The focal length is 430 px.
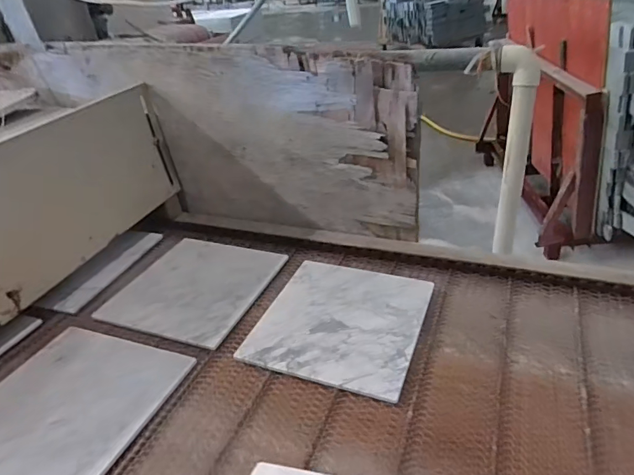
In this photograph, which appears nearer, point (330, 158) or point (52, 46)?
point (330, 158)

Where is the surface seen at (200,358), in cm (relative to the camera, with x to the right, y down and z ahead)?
(-20.9, 22.0, 80.3)

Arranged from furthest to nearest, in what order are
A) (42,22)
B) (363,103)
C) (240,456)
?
(42,22)
(363,103)
(240,456)

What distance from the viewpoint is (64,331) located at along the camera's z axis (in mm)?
901

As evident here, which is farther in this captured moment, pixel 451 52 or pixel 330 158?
pixel 451 52

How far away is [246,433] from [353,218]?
22.17 inches

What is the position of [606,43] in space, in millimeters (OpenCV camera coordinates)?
(1026, -687, 1451)

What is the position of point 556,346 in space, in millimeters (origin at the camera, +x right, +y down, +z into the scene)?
(422, 193, 728)

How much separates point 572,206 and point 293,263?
145.7 centimetres

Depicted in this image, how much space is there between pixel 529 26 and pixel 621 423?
2.09 metres

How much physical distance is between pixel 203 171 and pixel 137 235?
0.763ft

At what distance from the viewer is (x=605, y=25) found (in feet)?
4.70

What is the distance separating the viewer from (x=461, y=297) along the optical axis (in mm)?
862

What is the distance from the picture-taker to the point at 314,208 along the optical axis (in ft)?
3.63

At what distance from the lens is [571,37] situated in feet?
5.53

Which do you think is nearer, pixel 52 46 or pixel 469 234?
pixel 52 46

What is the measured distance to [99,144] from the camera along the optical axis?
99.7 centimetres

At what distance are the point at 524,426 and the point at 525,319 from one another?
231mm

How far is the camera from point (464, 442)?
0.61 m

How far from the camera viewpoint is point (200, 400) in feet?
2.39

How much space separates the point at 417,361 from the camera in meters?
0.74

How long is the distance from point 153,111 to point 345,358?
782 mm

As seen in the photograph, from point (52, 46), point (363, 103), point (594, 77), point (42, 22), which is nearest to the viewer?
point (363, 103)
